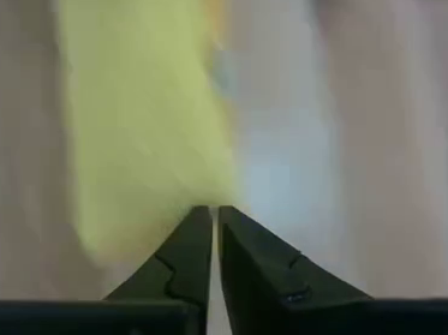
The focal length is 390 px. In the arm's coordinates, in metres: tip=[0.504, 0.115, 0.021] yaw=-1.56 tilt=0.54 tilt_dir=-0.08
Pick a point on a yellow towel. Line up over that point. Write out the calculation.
Yellow towel: pixel (154, 167)
Spot straight below the gripper: (199, 220)
Error right in the image ≈ -0.017 m
Error up in the image ≈ 0.018 m
Image right, in the arm's axes = (cos(yaw), sin(yaw)) = (cos(-1.56), sin(-1.56)) = (0.011, -1.000)
Image up, in the arm's axes = (-sin(yaw), cos(yaw)) = (1.000, 0.011)
Move = error right × image right + error up × image up = -0.017 × (0.011, -1.000) + 0.018 × (1.000, 0.011) = (0.018, 0.017) m
Target = tip + move = (0.504, 0.115) + (0.018, 0.017) = (0.522, 0.132) m
Length of the move = √(0.018² + 0.017²) = 0.025 m
Lined up before the move (within 0.02 m)? 0.025 ≥ 0.02, so no
